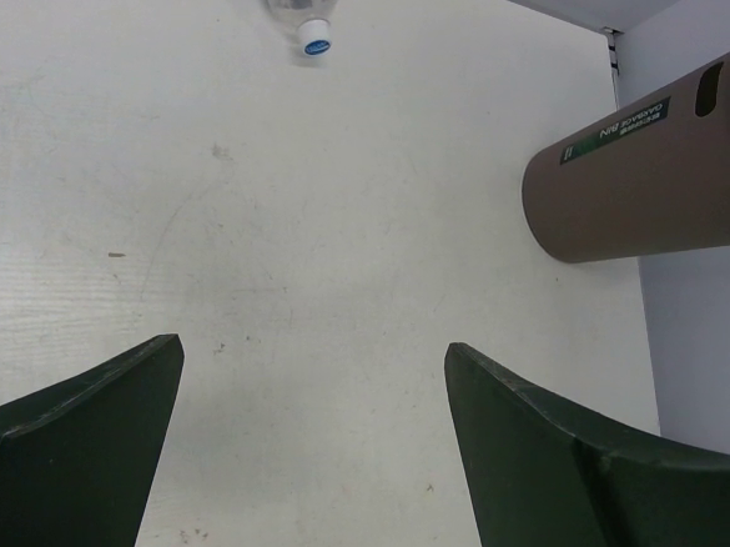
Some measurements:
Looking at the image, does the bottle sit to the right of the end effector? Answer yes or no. no
